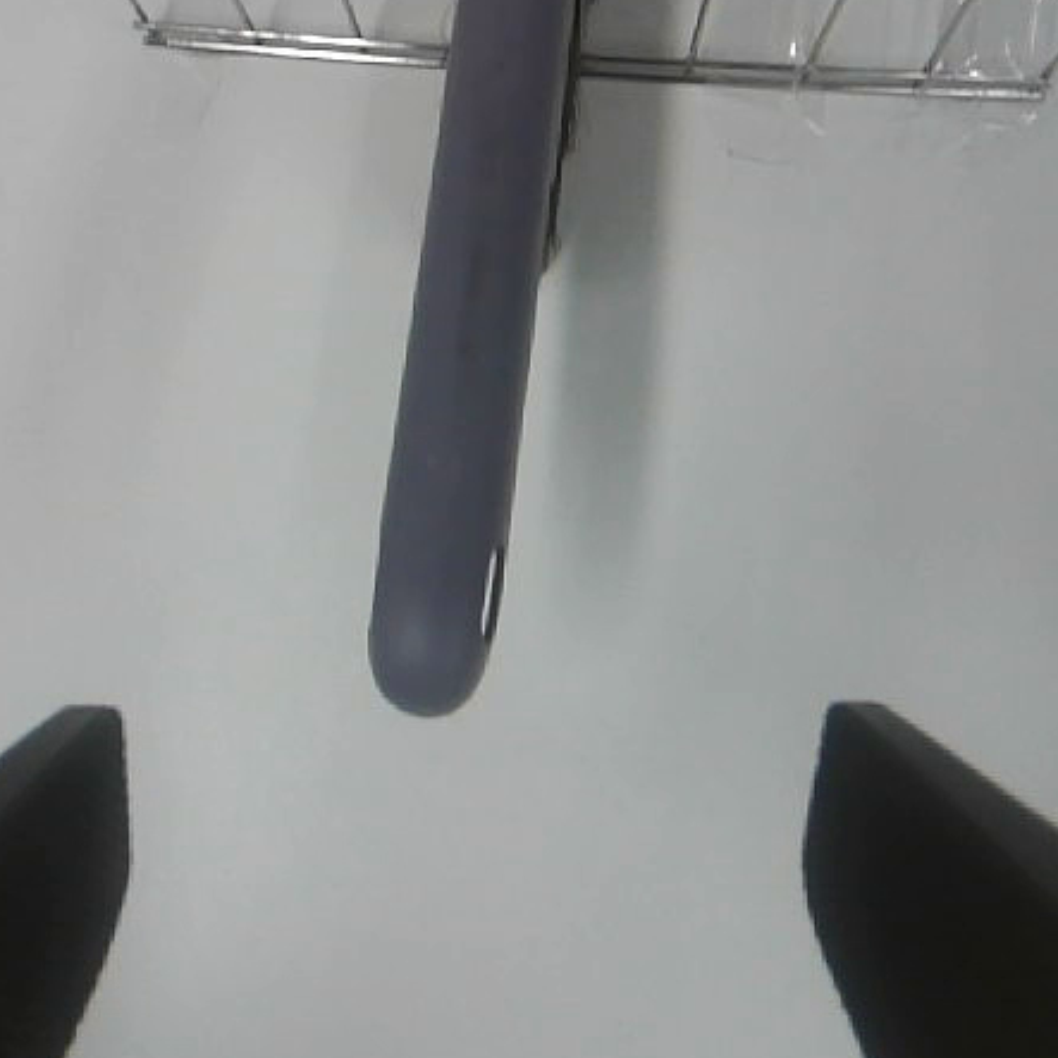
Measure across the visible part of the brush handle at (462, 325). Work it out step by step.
Actual span ≈ 2.7 cm
Endpoints: (413, 319), (531, 335)
Span in pixels = √((531 - 413)² + (335 - 319)²) = 119 px
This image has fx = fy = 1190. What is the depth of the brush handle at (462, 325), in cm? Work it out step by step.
Distance = focal length · actual span / span in pixels = 1190 · 2.7 / 119 = 27.0 cm
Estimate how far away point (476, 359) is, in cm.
26.3
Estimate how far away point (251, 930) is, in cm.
39.4
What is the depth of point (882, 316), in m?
0.387
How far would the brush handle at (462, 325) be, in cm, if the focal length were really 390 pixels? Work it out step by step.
Distance = focal length · actual span / span in pixels = 390 · 2.7 / 119 = 8.8 cm
